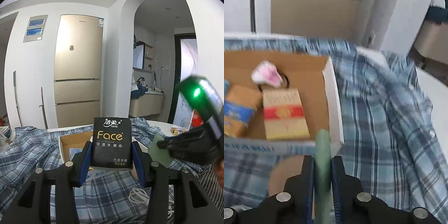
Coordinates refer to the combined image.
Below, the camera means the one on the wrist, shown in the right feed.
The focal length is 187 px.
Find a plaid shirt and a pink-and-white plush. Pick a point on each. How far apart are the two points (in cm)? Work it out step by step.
Plaid shirt: pixel (380, 123), depth ≈ 29.4 cm
Pink-and-white plush: pixel (267, 72), depth ≈ 29.6 cm
Difference in the image plane ≈ 20.4 cm
Depth difference = 29.6 − 29.4 = 0.2 cm
Straight-line distance = √(difference in the image plane² + depth difference²) = √(20.4² + 0.2²) = 20.4 cm
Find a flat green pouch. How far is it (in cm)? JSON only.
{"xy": [322, 153], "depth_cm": 11.8}
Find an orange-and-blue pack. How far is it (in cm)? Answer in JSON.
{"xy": [232, 115], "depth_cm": 23.8}
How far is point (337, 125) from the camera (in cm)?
23.8
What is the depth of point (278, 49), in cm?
37.5
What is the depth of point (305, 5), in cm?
95.1
